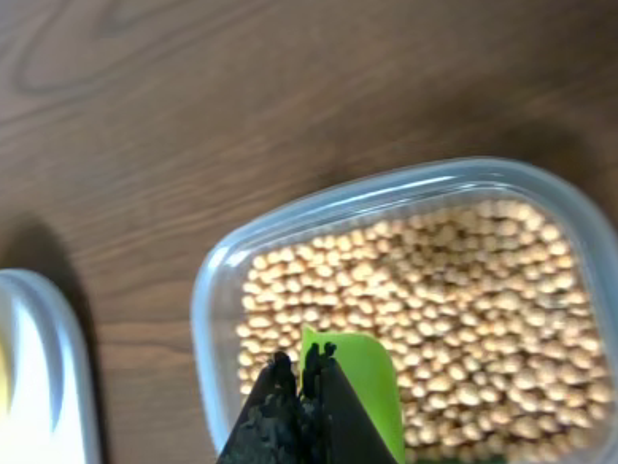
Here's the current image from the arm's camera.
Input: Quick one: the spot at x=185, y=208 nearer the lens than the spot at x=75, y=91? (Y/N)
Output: Y
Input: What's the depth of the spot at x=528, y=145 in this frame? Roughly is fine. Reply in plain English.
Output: The spot at x=528, y=145 sits about 23 centimetres away.
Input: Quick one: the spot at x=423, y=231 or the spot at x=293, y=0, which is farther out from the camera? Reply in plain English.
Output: The spot at x=293, y=0 is further.
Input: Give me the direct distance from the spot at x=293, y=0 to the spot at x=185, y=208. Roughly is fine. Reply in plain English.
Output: It comes to 14 centimetres.
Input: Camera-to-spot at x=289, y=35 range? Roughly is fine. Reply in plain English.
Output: 29 centimetres, roughly.
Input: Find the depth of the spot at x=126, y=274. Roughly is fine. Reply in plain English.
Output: Around 34 centimetres.
